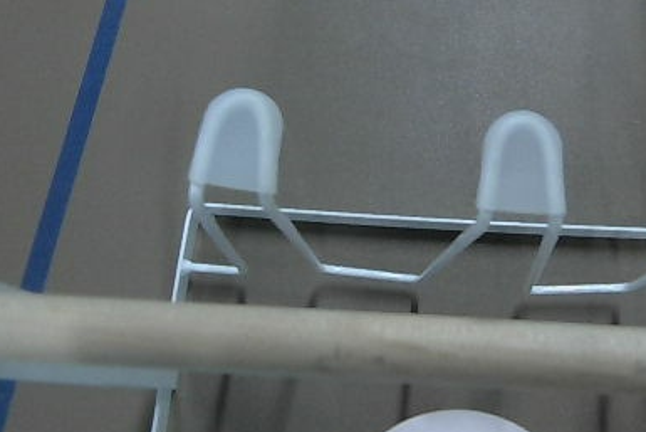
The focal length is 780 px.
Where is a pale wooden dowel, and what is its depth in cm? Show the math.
Location: (193, 337)
Edges: (458, 383), (461, 319)
Size in pixels = √((461 − 458)² + (383 − 319)²) = 64 px
Real size ≈ 1.2 cm
Distance from the camera = focal length × real size / size in pixels = 780 × 1.2 / 64 = 14.6 cm
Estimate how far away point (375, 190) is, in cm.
34.4
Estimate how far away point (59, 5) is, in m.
0.370
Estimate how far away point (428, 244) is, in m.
0.338
